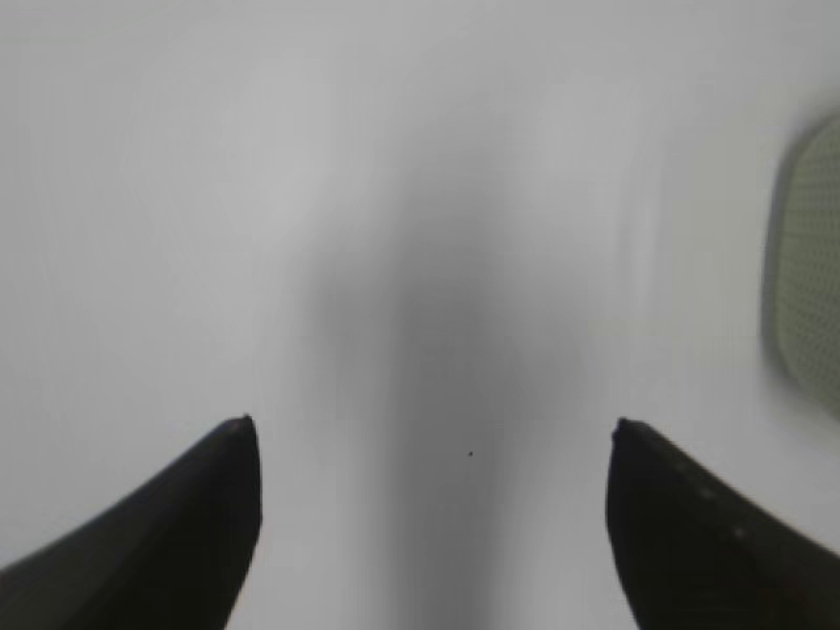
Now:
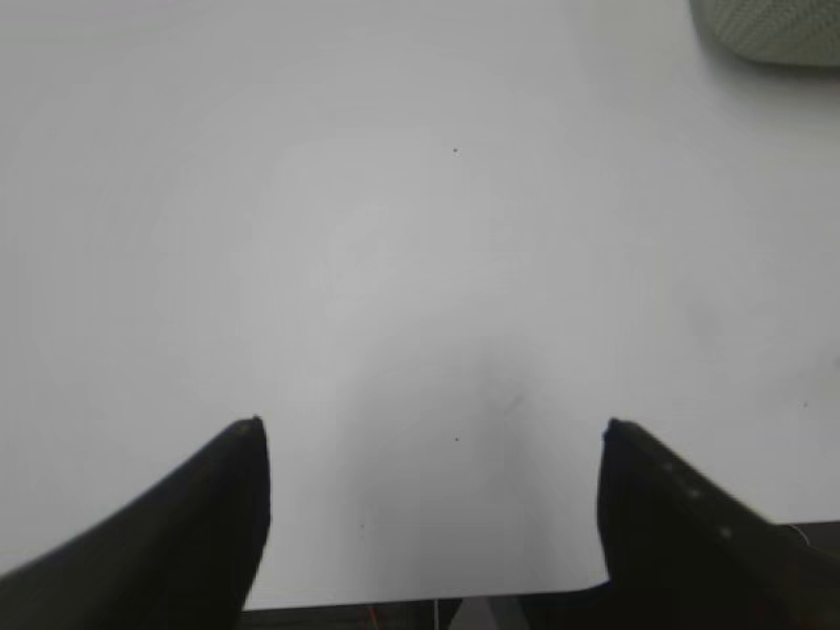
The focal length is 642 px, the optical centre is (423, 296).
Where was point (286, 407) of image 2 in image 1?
out of view
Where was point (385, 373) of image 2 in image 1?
out of view
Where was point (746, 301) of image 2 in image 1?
out of view
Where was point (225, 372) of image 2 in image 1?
out of view
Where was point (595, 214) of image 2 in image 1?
[576, 538]
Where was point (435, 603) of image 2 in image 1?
out of view
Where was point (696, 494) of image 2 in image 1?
on the gripper
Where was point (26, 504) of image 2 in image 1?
out of view
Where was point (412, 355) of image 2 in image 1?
out of view
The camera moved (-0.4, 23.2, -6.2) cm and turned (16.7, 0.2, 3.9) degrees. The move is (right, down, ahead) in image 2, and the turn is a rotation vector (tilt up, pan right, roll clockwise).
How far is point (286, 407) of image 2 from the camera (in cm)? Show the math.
Match in image 1: out of view, so can't triangulate
Depth by eye ≈ 31.5 cm
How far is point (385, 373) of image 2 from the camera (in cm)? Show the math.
Match in image 1: out of view, so can't triangulate
Depth by eye ≈ 31.6 cm
